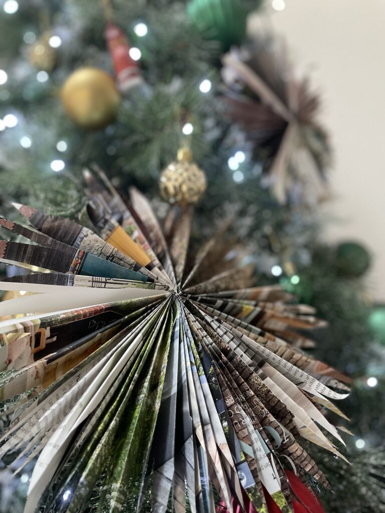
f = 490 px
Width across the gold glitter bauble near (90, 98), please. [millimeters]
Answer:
Close to 59 millimeters.
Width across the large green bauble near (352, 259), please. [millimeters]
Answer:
Close to 50 millimeters.
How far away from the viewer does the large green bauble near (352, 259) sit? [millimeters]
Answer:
Roughly 641 millimeters.
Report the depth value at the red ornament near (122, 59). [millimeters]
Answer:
The depth is 514 millimeters.
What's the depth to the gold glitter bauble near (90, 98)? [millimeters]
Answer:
508 millimeters.
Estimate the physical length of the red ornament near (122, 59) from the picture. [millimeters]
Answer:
Looks like 73 millimeters.
